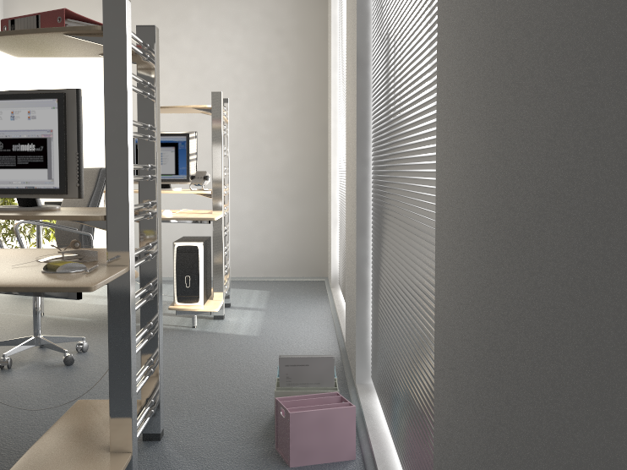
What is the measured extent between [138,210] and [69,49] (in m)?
0.63

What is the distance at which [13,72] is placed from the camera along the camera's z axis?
6843 millimetres

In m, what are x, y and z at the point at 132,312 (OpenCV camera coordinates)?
(-0.57, 0.24, 2.37)

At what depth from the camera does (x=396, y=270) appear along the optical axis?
8.21ft

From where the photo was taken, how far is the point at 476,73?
42.0 inches

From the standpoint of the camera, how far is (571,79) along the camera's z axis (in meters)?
0.69

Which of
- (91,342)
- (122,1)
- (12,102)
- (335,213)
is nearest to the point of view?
(122,1)

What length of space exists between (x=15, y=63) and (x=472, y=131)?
6636 mm

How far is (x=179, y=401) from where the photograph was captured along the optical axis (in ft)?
11.0

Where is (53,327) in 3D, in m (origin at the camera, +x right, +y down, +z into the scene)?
(-1.71, 0.61, 4.90)

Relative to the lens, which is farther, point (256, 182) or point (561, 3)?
point (256, 182)

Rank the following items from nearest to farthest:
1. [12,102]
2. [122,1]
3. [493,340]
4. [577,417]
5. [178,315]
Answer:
[577,417]
[493,340]
[122,1]
[12,102]
[178,315]

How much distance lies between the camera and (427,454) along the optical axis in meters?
1.91

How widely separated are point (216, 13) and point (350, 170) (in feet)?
12.0

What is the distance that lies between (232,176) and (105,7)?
4.70 meters

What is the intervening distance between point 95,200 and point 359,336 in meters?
1.62

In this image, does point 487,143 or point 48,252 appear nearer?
point 487,143

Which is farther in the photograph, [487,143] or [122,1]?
[122,1]

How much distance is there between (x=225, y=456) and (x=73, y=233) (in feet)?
6.07

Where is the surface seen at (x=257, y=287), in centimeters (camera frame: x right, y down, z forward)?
(-50, 46, 659)

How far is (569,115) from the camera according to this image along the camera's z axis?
0.70 meters

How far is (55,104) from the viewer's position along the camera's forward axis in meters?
2.52

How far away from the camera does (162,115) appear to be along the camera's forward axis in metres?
6.90
